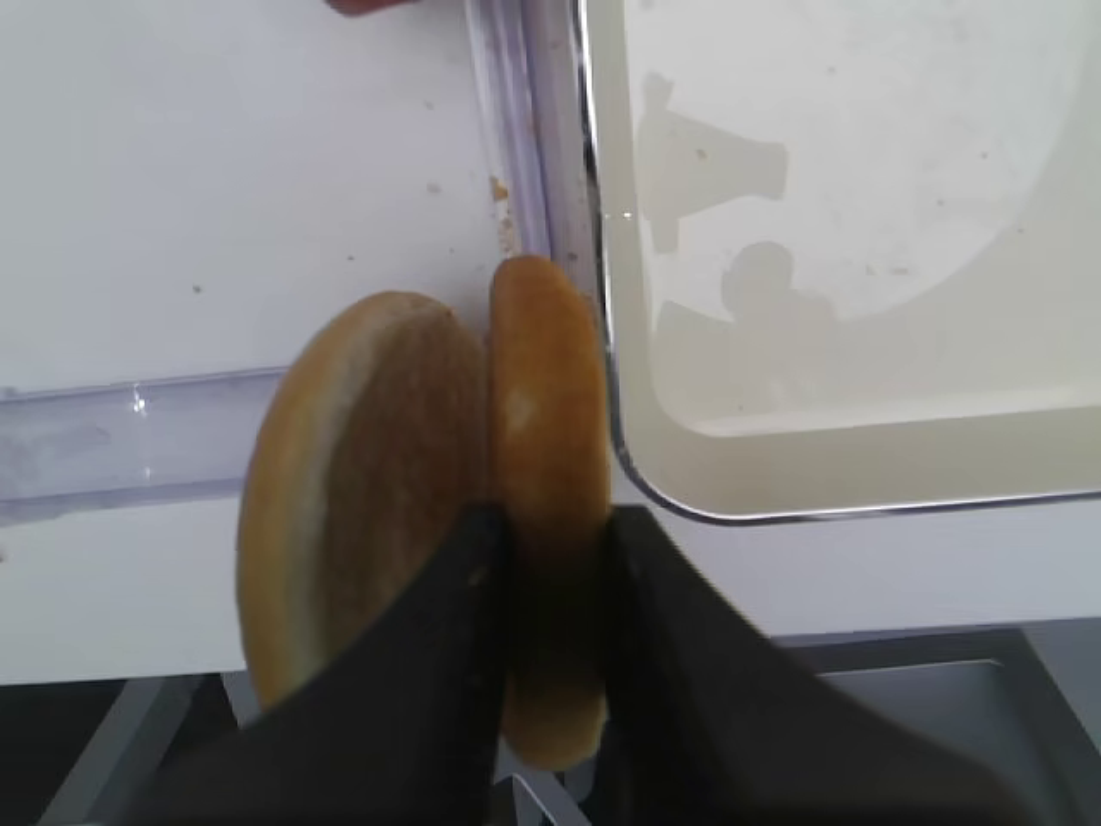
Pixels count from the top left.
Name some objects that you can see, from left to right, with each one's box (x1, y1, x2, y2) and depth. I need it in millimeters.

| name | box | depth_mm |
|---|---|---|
| clear plastic strip | [0, 370, 282, 525] | 224 |
| clear plastic strip | [466, 0, 552, 256] | 179 |
| beige plastic tray | [580, 0, 1101, 520] | 195 |

